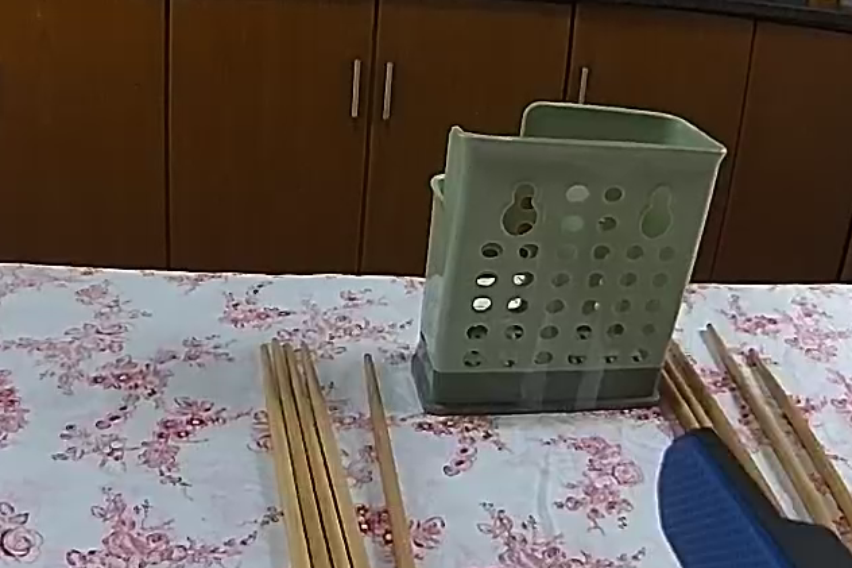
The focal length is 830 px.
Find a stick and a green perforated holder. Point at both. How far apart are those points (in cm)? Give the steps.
Stick: pixel (382, 433), depth ≈ 37.5 cm
Green perforated holder: pixel (569, 225), depth ≈ 36.7 cm
Gap across the image ≈ 12.8 cm
Depth gap = 37.5 - 36.7 = 0.8 cm
Distance = √(gap across the image² + depth gap²) = √(12.8² + 0.8²) = 12.8 cm
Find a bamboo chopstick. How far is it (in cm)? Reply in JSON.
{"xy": [329, 482], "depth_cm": 33.9}
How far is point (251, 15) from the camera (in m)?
1.48
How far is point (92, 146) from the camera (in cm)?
154.0
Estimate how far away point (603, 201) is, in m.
0.36
